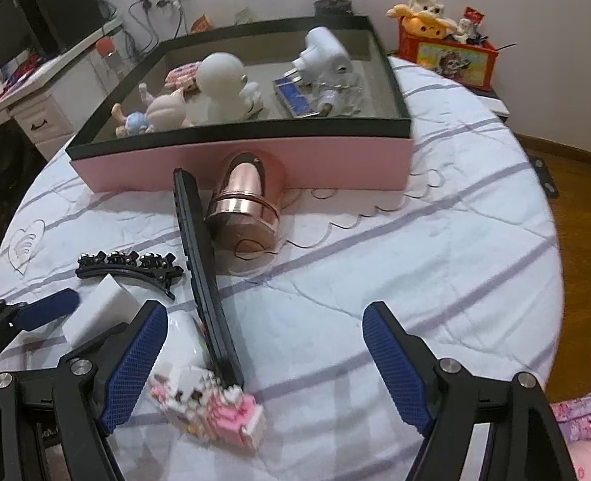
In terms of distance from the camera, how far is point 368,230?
0.640 ft

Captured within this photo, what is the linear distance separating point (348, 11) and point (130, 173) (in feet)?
3.063

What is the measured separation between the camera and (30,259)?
0.690 feet

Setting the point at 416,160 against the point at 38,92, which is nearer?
the point at 416,160

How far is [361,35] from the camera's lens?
0.999ft

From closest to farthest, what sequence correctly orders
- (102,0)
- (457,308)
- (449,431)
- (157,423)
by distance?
(449,431)
(157,423)
(457,308)
(102,0)

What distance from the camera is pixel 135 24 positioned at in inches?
36.49

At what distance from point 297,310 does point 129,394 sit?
109 mm

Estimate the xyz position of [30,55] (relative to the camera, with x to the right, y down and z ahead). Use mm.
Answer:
(-1336, -951, 865)

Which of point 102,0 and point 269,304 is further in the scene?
point 102,0

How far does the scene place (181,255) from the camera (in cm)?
20.1

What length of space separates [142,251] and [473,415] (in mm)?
222

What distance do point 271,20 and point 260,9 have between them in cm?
85.5

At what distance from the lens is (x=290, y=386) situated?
0.146m

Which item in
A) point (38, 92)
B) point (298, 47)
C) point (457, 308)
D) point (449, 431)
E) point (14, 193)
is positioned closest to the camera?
point (449, 431)

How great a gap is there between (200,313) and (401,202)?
0.150 m

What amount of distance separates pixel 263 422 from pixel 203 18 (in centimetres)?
125.9

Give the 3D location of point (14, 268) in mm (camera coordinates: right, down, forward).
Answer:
(-281, 33, 207)

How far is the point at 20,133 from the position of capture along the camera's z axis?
116.4cm

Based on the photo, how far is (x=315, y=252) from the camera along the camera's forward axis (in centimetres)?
19.1

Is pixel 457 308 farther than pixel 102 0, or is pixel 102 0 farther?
pixel 102 0

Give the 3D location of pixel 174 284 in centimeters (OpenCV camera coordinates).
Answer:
(-8.0, 3.0, 18.9)

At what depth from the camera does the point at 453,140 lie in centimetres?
23.2
